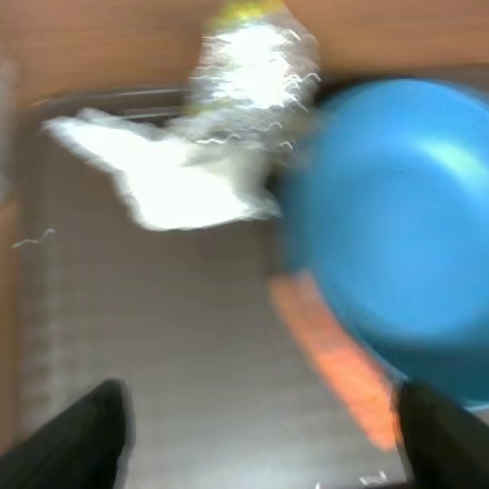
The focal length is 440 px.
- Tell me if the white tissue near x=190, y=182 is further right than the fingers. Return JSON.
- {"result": false}
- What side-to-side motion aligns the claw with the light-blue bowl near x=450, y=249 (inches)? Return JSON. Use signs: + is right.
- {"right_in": 5.5}
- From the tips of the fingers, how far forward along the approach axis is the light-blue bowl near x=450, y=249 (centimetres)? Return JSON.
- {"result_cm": 22.0}
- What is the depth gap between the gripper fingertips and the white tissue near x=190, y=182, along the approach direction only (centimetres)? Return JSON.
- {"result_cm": 22.1}
